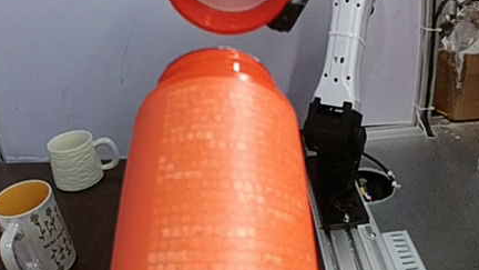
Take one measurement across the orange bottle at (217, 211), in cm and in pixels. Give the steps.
Actual size ≈ 4.5 cm
Opposite edges: (120, 211), (311, 211)
Size in the image = 311 - 120 = 191 px
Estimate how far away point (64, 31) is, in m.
0.741
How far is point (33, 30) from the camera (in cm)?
74.4
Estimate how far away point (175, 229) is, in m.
0.071
